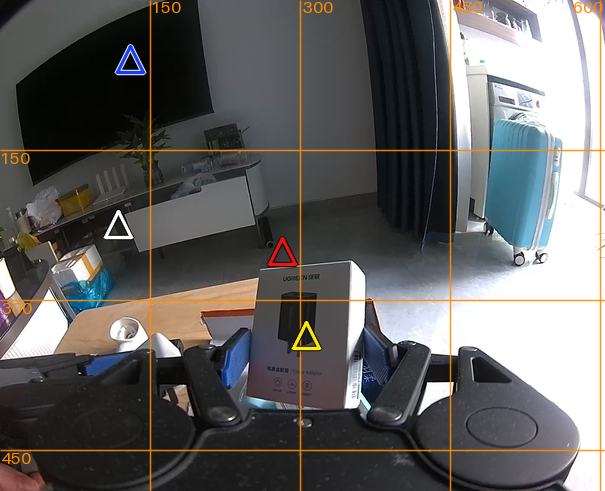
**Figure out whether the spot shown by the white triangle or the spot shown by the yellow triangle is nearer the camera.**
the spot shown by the yellow triangle

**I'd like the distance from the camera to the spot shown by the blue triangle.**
101.5 cm

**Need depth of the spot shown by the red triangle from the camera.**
138.4 cm

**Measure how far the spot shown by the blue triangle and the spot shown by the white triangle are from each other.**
99.6 cm

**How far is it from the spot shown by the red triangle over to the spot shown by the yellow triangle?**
127.4 cm

